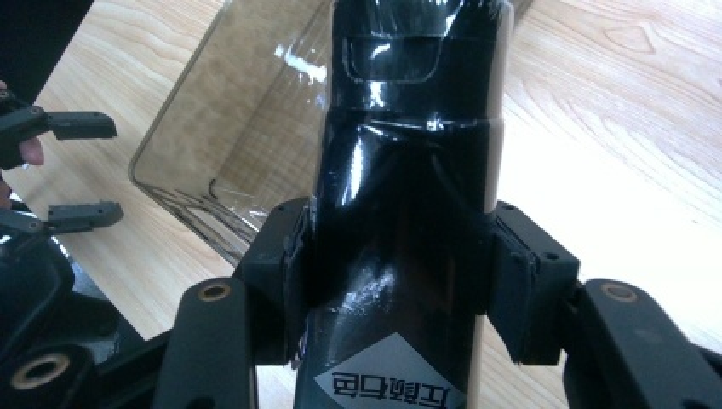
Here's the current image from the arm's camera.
Given point column 111, row 285 and point column 535, row 338, return the one closer to the camera. Reply in plain English.
Answer: The closer one is point column 535, row 338.
Point column 435, row 276 is less than 1.9 in from camera, true? (Y/N)
Answer: N.
Point to a white label. It may not be in the frame, in which case answer "none".
Answer: column 389, row 384
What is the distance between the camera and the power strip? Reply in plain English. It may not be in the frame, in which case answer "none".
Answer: none
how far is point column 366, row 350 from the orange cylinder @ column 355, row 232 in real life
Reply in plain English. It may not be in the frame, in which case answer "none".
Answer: none
